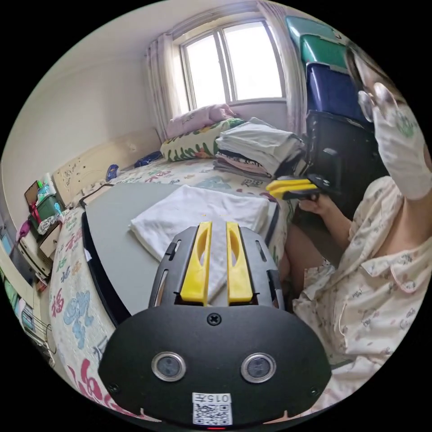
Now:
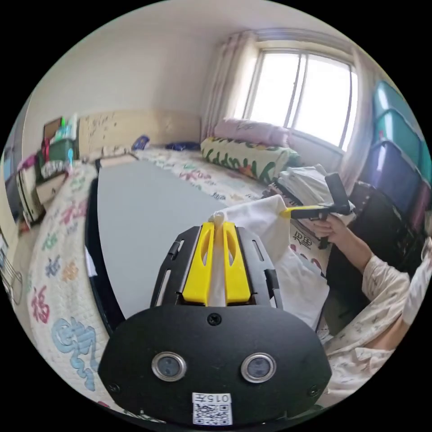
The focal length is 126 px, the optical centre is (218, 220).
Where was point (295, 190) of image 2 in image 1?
[233, 147]
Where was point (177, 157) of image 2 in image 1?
[145, 170]
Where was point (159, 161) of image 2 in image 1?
[129, 179]
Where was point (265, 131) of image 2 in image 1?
[204, 114]
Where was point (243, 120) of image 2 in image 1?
[186, 114]
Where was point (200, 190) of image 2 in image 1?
[160, 184]
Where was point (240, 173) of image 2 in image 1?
[198, 159]
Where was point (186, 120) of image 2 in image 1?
[143, 135]
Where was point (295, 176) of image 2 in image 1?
[228, 136]
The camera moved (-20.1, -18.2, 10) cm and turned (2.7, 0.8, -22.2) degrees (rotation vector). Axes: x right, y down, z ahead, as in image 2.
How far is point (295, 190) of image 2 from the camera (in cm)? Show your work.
In image 1: (233, 147)
Lens distortion: too large to triangulate
Depth by eye: about 63.1 cm
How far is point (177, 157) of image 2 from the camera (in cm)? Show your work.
In image 1: (145, 170)
Lens distortion: too large to triangulate
Depth by eye: about 142.6 cm
